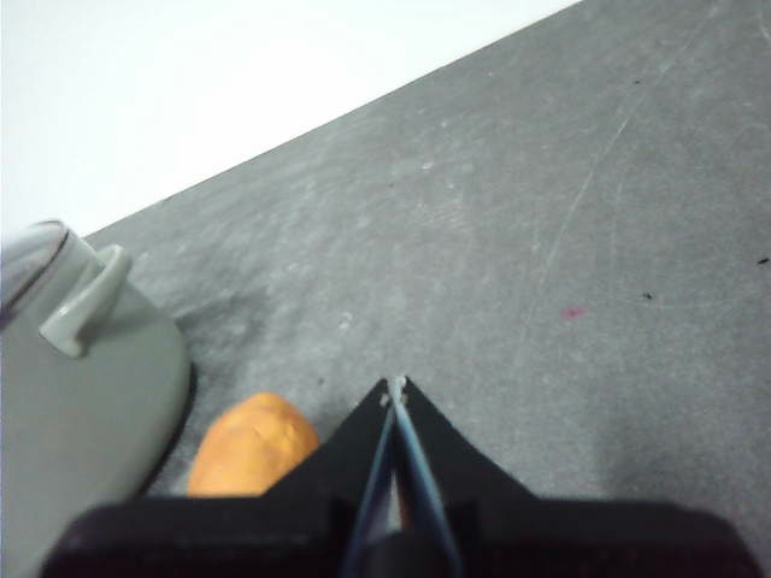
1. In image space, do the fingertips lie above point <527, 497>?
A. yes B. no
A
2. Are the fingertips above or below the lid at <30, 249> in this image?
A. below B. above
A
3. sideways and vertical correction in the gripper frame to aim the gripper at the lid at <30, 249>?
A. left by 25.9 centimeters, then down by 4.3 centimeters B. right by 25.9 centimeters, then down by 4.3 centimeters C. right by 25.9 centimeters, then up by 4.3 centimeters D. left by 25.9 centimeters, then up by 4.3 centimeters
A
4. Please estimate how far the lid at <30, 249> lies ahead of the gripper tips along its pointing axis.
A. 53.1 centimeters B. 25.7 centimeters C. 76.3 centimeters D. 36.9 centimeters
B
